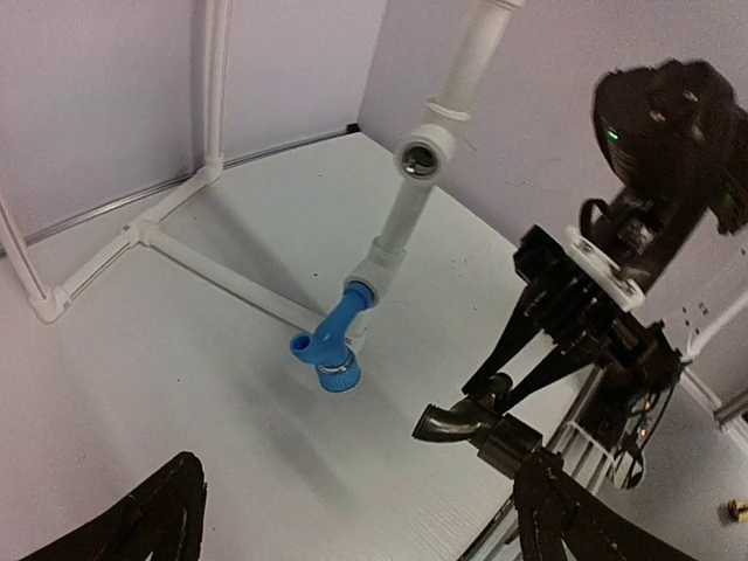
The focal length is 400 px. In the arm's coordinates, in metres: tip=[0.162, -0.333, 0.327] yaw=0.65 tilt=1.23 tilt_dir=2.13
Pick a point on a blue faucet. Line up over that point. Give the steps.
Blue faucet: pixel (323, 350)
Spot straight below the gripper: (284, 552)
Offset right in the image: about 0.008 m
Offset up in the image: about 0.146 m
Image right, in the arm's axes = (cos(yaw), sin(yaw)) = (cos(0.65), sin(0.65)) = (0.796, 0.605)
Image up, in the arm's axes = (-sin(yaw), cos(yaw)) = (-0.605, 0.796)
Move = offset right * image right + offset up * image up = 0.008 * (0.796, 0.605) + 0.146 * (-0.605, 0.796) = (-0.082, 0.121) m
New position = tip + move = (0.162, -0.333) + (-0.082, 0.121) = (0.080, -0.212) m
Distance to move = sqrt((-0.082)^2 + 0.121^2) = 0.146 m
Lined up to begin with (within 0.02 m)? 0.146 >= 0.02, so no
